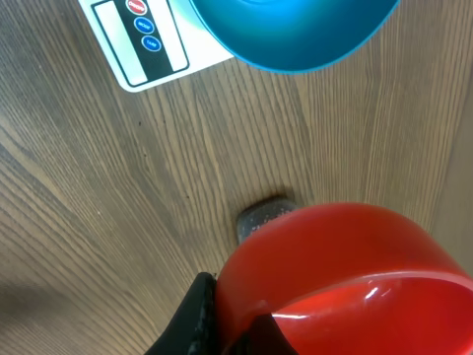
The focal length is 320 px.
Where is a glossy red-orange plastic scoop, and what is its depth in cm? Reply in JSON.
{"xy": [382, 274], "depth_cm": 6.7}
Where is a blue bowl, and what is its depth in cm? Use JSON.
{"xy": [291, 35], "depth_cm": 25.3}
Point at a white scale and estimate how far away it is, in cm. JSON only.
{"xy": [160, 45], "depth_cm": 26.1}
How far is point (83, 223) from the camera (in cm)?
34.8
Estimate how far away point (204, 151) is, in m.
0.352
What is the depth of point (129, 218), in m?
0.365
